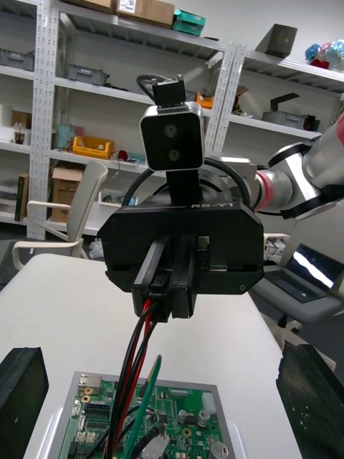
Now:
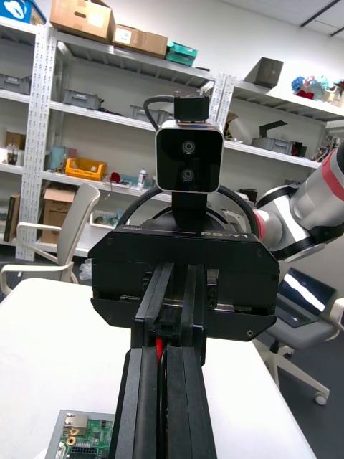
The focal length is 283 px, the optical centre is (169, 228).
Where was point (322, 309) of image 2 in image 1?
[330, 286]
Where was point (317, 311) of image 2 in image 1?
[325, 287]
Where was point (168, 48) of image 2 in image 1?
[174, 17]
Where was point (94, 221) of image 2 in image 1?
[102, 200]
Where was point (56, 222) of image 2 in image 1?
[65, 201]
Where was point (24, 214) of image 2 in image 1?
[34, 193]
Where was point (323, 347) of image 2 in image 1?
[331, 323]
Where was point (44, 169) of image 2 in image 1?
[52, 148]
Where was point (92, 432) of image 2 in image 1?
[106, 392]
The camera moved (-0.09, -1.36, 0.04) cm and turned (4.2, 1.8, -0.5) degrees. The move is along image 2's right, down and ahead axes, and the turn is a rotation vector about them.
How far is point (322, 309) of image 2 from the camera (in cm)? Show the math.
In image 1: (330, 286)
Lens distortion: small
With the camera's turn undone = (330, 286) rotated by (-4.2, -1.8, 0.5) degrees = (321, 308)
Parallax in x = 321 - 322 = -1 px, too small to triangulate
Estimated depth ≈ 155.5 cm
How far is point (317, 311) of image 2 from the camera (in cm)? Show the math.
In image 1: (325, 287)
Lens distortion: small
With the camera's turn undone = (325, 287) rotated by (-4.2, -1.8, 0.5) degrees = (316, 309)
Parallax in y = 309 - 311 = -2 px, too small to triangulate
Estimated depth ≈ 157.1 cm
